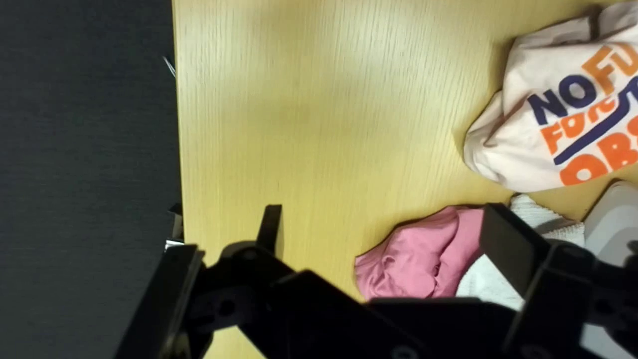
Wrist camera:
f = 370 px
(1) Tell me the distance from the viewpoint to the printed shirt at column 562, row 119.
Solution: 40cm
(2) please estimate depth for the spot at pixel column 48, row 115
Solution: 126cm
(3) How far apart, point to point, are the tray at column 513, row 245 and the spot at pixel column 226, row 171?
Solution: No tray in this image
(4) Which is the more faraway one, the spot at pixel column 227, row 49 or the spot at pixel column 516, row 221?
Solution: The spot at pixel column 227, row 49
